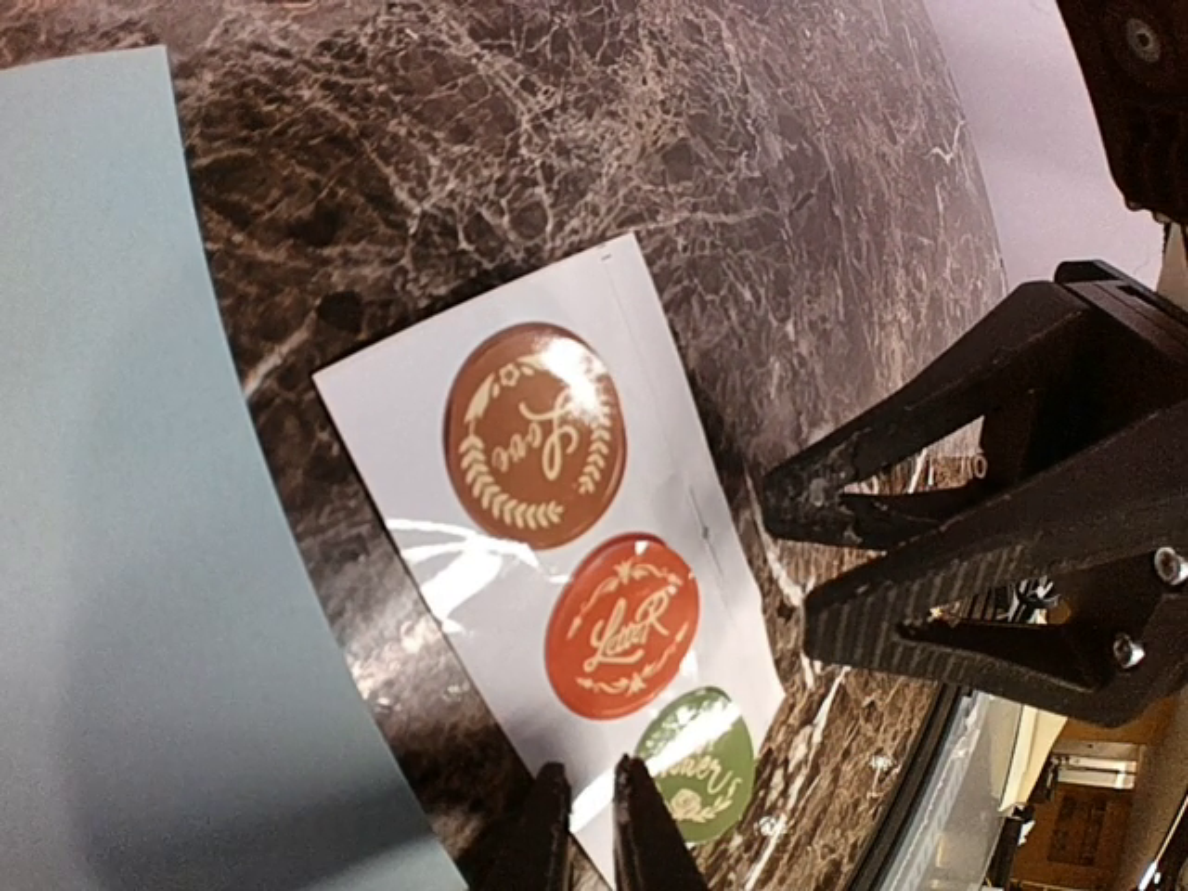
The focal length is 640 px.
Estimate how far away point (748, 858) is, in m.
0.14
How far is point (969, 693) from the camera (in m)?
0.31
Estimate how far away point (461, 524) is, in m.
0.08
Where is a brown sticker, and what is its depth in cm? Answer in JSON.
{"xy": [533, 418], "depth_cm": 9.2}
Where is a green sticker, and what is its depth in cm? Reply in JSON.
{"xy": [698, 752], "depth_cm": 11.8}
